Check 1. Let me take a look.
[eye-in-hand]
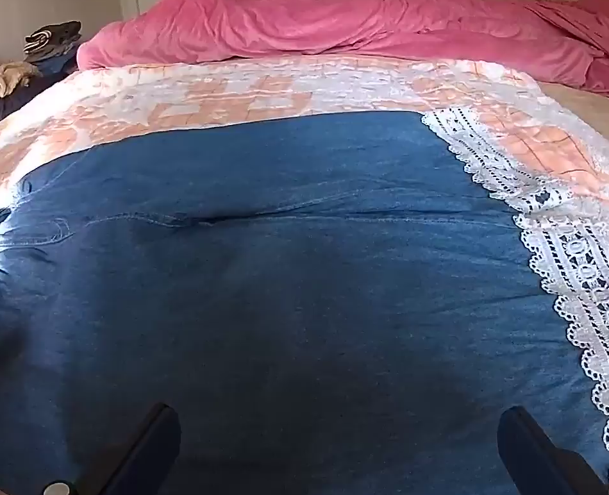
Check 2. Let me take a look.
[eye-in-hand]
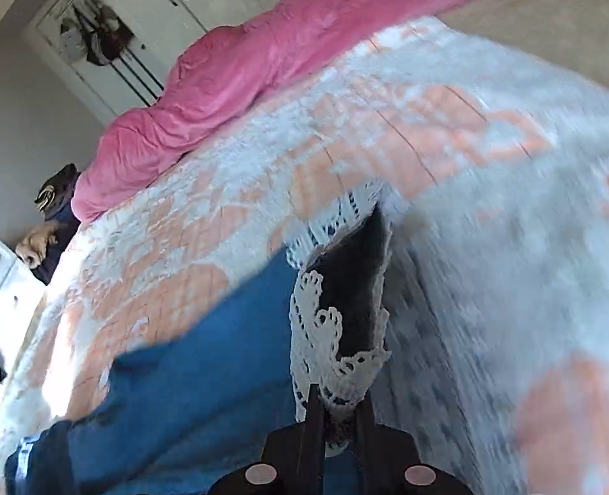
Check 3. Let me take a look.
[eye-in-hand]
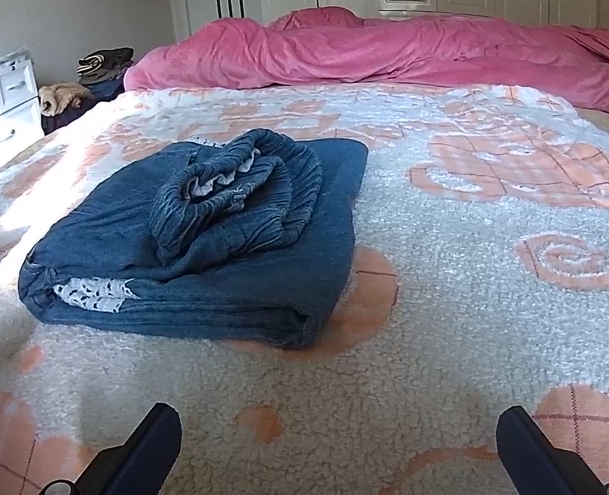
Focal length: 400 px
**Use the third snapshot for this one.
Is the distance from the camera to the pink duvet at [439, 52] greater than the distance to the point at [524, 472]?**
Yes

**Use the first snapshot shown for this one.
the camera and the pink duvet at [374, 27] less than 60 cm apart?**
No

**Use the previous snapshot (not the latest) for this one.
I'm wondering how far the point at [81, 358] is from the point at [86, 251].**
44.6 cm

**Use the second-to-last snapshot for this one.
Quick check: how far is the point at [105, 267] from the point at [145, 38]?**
240.9 cm

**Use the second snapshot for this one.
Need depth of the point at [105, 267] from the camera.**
66.0 cm

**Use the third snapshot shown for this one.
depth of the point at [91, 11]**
203.5 cm

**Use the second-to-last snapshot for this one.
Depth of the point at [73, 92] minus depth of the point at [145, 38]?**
65.7 cm

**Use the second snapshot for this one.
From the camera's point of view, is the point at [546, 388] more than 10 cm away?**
Yes

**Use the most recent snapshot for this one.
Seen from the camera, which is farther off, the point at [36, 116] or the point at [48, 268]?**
The point at [36, 116]

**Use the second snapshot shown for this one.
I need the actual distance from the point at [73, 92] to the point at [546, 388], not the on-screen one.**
397.4 cm

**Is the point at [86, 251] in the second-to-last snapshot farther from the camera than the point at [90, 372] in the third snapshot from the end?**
Yes

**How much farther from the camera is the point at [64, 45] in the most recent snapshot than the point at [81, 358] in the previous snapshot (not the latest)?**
139.8 cm

